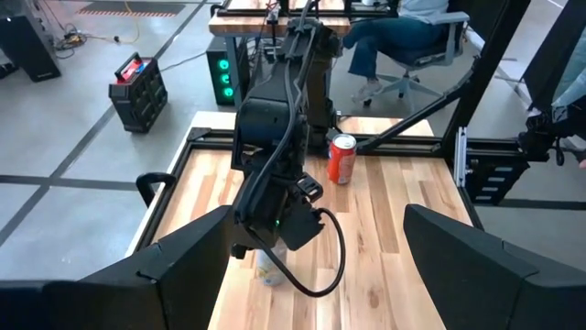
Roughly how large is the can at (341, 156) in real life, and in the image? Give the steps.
True span ≈ 12.9 cm
Edge pixels: (339, 183), (344, 133)
Span in pixels = √((344 - 339)² + (183 - 133)²) = 50 px
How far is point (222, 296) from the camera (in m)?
0.57
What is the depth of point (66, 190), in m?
1.89
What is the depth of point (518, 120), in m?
2.45
